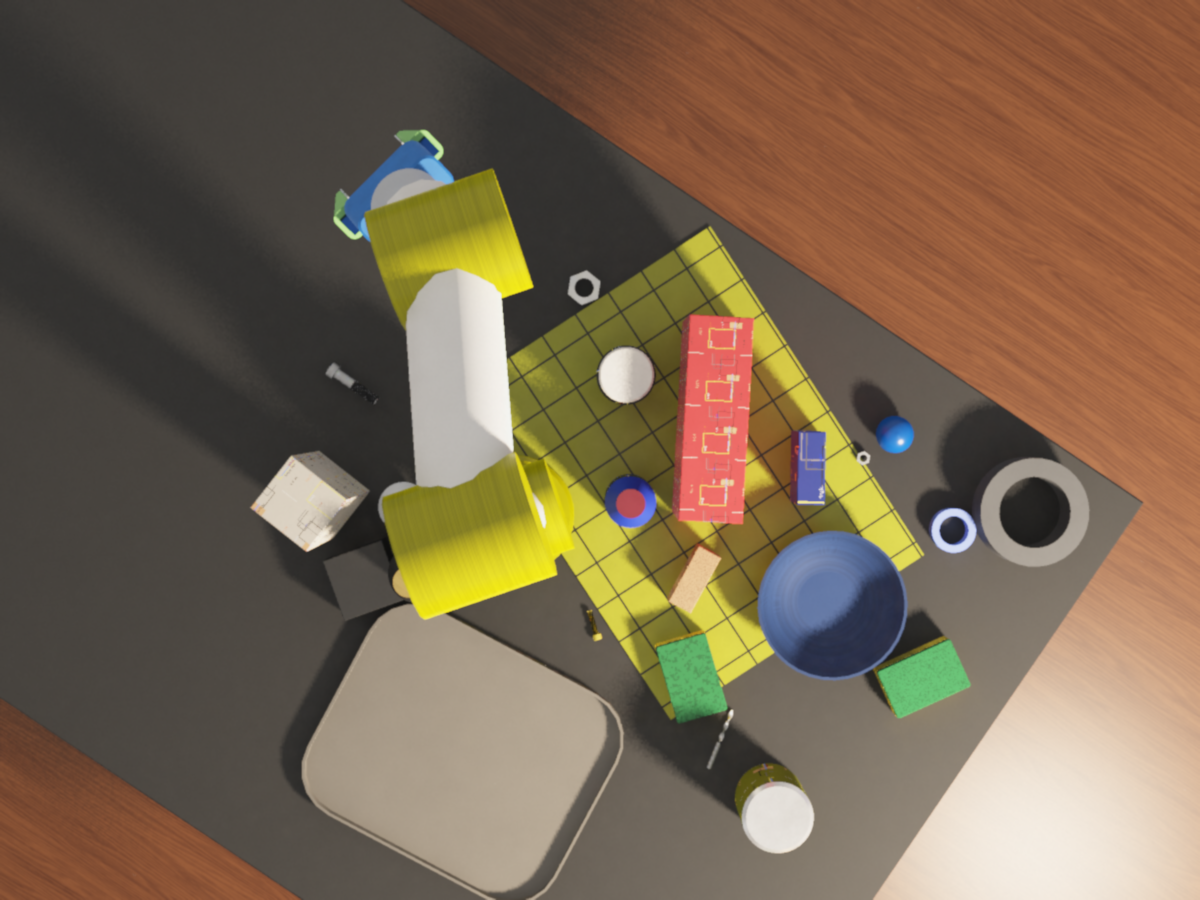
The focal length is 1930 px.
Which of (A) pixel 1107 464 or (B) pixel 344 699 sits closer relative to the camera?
(B) pixel 344 699

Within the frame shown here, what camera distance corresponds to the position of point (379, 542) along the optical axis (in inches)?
80.65

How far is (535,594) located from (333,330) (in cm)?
36.0

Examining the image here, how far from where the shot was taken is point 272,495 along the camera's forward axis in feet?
6.238

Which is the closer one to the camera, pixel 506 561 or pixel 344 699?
pixel 506 561

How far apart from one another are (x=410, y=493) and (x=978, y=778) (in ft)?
5.632

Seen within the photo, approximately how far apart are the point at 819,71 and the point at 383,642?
1.252 meters

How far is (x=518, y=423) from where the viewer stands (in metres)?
2.089

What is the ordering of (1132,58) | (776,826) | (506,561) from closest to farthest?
(506,561) < (776,826) < (1132,58)

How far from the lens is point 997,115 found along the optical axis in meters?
2.900

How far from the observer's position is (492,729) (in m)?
2.097

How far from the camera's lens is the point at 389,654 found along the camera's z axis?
2.095 metres

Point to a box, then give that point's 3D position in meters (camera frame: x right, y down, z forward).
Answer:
(362,578), at (-0.252, 0.136, 2.049)

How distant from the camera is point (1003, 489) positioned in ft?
6.712

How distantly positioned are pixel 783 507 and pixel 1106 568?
1.008 m

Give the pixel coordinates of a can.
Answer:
(773, 808)

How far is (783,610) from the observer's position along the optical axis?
2.085 metres

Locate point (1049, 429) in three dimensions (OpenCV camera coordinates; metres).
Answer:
(0.678, -0.031, 2.912)

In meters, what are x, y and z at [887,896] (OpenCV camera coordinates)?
(0.436, 0.677, 2.929)
